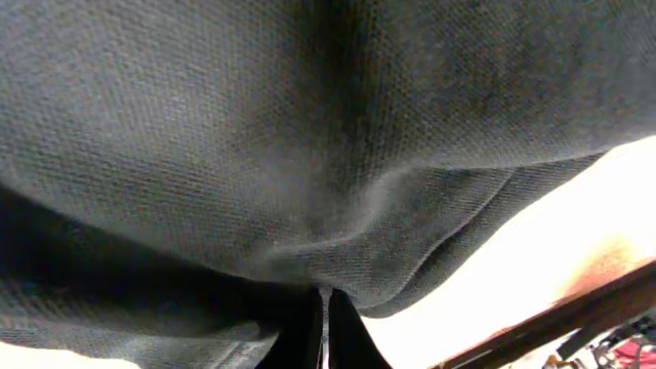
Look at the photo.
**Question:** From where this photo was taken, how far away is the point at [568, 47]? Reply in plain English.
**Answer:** Estimated at 63 mm.

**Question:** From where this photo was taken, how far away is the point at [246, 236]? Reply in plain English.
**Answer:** Estimated at 72 mm.

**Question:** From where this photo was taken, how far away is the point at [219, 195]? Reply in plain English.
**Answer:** Estimated at 64 mm.

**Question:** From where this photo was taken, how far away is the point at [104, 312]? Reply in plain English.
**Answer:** Estimated at 66 mm.

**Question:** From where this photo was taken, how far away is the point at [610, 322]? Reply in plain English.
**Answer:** Estimated at 266 mm.

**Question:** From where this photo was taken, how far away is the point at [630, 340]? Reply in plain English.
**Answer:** Estimated at 297 mm.

